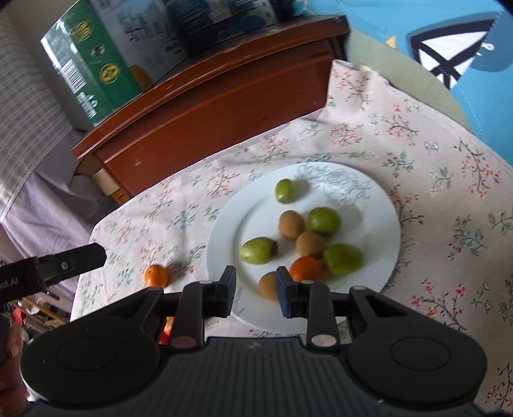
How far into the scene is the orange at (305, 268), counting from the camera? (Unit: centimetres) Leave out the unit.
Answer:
19.0
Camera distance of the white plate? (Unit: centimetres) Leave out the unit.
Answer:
21.3
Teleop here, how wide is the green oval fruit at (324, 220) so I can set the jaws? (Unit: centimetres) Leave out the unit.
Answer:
3.2
